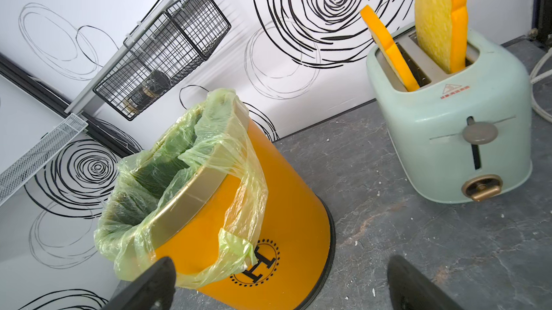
> Robot self-check: advance 30 centimetres in gripper direction; still short of the toaster? Yes or no?
No.
> Is the yellow bin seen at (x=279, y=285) beyond where the jaws end up after a 6 centimetres advance along their pointing direction? Yes or no?
Yes.
> how far should the hand go to the side and up or down to be in front of the yellow bin
Measure in cm. Reply in plain English.
The move is 0.6 centimetres left and 20.6 centimetres down.
> Do I correct left or right to get aligned with the toaster? Reply in plain English.
I'd say right.
